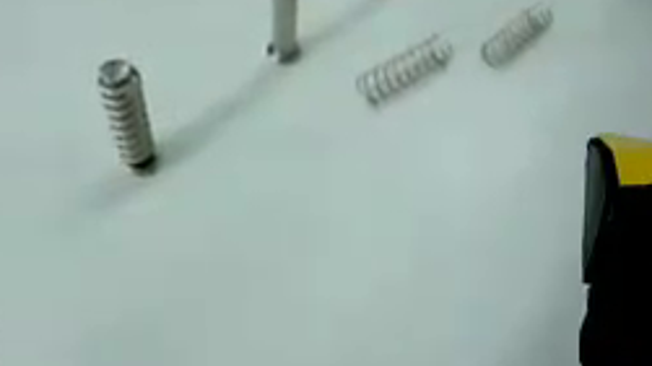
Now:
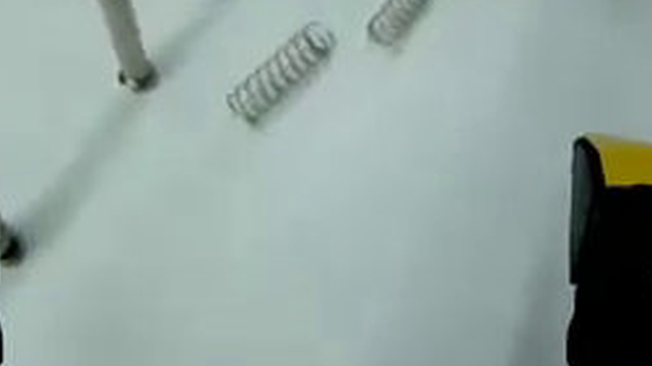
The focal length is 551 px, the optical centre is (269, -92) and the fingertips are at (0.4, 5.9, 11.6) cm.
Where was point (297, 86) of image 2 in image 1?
[416, 84]
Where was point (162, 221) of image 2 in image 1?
[283, 165]
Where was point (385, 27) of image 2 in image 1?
[496, 51]
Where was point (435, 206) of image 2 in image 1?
[508, 197]
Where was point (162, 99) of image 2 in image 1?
[300, 74]
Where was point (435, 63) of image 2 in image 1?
[533, 89]
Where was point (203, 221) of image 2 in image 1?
[318, 172]
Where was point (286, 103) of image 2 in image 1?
[404, 94]
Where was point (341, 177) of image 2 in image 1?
[437, 160]
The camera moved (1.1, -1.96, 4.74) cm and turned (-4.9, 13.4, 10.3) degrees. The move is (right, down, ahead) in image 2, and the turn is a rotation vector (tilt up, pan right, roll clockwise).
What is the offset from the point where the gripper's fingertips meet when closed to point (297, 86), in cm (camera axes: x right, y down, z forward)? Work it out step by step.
Same point in image 1: (416, 84)
Lens distortion: significant, but it mostly cancels in the depth
With the camera's turn undone = (416, 84) rotated by (4.9, -13.4, -10.3) degrees = (306, 12)
Parallax in y = 12 - 86 = -74 px
Pixels from centre = 12 - (-92) = 104 px
Depth = (focal length × move down - pixels from centre × move ahead) / parallax = (551 × (-1.96) - 104 × 4.74) / (-74) = (-1079.96 - 492.96) / (-74) = -1572.92 / (-74) = 21.3 cm
Right of the camera ≈ 1.1 cm
Down from the camera ≈ 7.2 cm
From the fingertips = (right, down, depth) - fingertips = (1.1, 7.2, 21.3) - (0.4, 5.9, 11.6) = (0.7, 1.3, 9.7) cm
Between the fingers? no
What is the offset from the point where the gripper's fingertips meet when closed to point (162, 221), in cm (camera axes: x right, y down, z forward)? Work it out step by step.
Same point in image 1: (283, 165)
Lens distortion: too large to triangulate
Depth ≈ 16.8 cm
Right of the camera ≈ -3.7 cm
Down from the camera ≈ 11.0 cm
From the fingertips = (right, down, depth) - fingertips = (-3.7, 11.0, 16.8) - (0.4, 5.9, 11.6) = (-4.1, 5.1, 5.2) cm
Between the fingers? no
